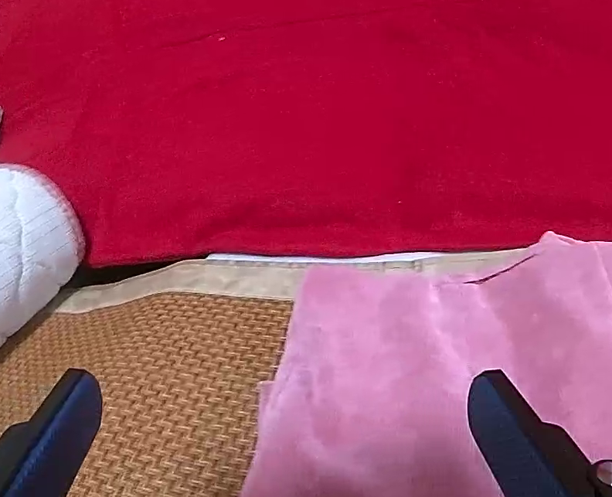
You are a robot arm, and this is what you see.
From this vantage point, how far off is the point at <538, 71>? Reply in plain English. As far as I can tell, the point at <538, 71> is 15.5 in from the camera.
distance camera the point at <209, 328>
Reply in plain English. In this image, the depth of the point at <209, 328> is roughly 14.0 in.
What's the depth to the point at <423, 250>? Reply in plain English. Relative to the camera, the point at <423, 250> sits at a depth of 16.7 in.
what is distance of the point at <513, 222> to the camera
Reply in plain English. From the viewpoint of this photo, the point at <513, 222> is 15.8 in away.
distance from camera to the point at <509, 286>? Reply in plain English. The camera sees the point at <509, 286> at a depth of 11.2 in.
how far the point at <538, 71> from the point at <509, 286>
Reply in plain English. The real-world distance between the point at <538, 71> and the point at <509, 286> is approximately 9.5 in.
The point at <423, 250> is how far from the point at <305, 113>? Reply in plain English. distance from the point at <305, 113> to the point at <423, 250> is roughly 6.9 in
